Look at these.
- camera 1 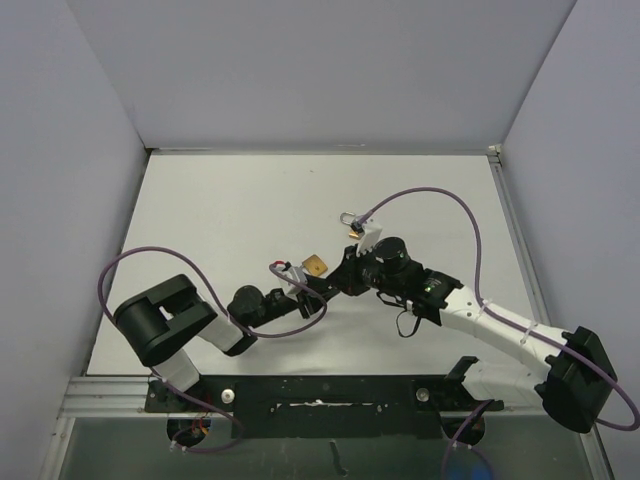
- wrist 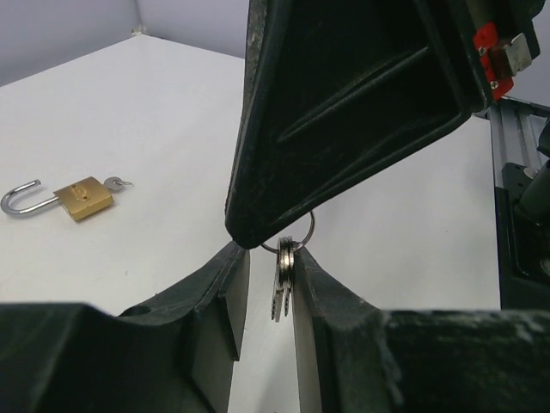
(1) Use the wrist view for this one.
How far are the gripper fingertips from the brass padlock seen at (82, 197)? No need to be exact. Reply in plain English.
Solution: The brass padlock seen at (82, 197) is 10 inches away.
